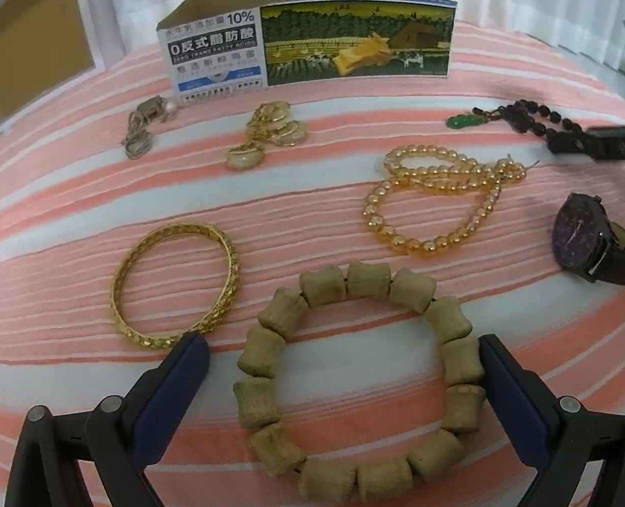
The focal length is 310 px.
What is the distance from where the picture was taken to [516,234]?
0.451ft

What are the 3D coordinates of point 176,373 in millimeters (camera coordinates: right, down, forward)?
(-43, 37, 86)

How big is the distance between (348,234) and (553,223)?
12.2 cm

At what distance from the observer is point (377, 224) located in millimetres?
143

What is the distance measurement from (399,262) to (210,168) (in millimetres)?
128

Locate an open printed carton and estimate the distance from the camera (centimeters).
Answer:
(311,41), 22.4 centimeters

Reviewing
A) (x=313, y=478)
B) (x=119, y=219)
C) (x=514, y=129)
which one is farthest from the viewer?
(x=514, y=129)

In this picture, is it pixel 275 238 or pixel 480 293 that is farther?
pixel 275 238

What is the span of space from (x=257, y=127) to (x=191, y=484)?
0.692 ft

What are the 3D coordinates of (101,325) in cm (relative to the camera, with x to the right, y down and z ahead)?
(-10.1, 3.4, 12.1)

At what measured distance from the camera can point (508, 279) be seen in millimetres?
122

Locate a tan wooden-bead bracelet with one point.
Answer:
(260,400)

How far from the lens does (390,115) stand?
213 mm

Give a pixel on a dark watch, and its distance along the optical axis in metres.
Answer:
[589, 235], 0.102 metres

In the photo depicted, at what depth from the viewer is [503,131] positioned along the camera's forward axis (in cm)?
20.2

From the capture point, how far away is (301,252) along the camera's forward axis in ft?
0.458

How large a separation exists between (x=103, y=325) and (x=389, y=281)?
0.429ft

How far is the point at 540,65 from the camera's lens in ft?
1.148

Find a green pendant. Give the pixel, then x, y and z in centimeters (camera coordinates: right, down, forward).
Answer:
[460, 122], at (11.1, -10.1, 20.4)

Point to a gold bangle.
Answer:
(131, 279)

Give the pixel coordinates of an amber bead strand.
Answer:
(435, 197)

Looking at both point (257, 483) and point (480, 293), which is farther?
point (480, 293)

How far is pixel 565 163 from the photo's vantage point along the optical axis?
17.7 centimetres
